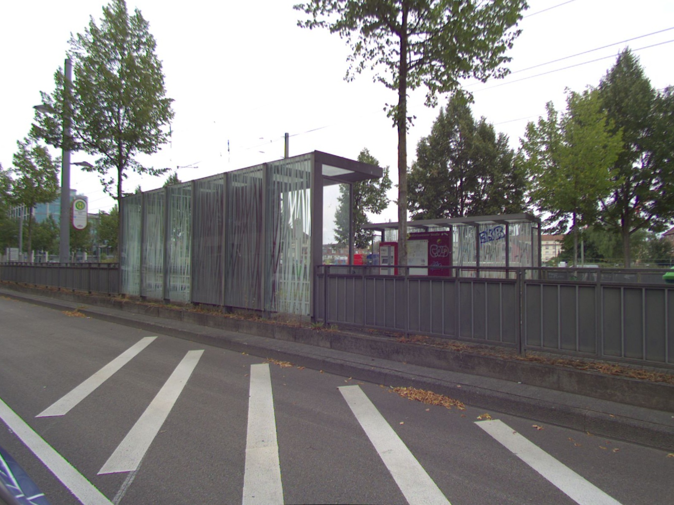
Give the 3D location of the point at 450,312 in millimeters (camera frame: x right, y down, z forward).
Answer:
(1344, 695, 4971)

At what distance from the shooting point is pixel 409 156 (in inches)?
241

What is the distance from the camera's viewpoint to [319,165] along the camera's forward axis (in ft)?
21.7

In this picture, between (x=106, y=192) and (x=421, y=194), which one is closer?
(x=106, y=192)

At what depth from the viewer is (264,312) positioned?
23.9 ft

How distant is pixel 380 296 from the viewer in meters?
5.69

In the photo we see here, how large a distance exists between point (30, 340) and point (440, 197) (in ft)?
83.0

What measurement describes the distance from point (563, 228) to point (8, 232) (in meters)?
76.6

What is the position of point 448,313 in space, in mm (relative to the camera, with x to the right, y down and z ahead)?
(1328, 701, 5012)

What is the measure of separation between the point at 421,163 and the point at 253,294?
24077 mm

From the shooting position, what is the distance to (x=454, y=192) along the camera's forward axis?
29.3 metres

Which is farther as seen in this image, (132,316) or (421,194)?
(421,194)

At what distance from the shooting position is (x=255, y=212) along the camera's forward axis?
770 centimetres

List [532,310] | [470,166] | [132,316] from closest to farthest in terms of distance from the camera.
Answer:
[532,310], [132,316], [470,166]

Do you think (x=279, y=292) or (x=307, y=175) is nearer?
(x=279, y=292)

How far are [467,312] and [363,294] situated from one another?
1492 mm

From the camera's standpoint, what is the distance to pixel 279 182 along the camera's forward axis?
7.45 m

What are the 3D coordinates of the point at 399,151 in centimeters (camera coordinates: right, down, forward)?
(89, -139, 595)

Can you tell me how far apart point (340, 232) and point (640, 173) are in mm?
21434

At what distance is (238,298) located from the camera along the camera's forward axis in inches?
313

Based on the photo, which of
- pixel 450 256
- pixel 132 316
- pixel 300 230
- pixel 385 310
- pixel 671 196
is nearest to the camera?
pixel 385 310

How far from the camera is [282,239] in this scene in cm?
728

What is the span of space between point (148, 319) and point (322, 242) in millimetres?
4993
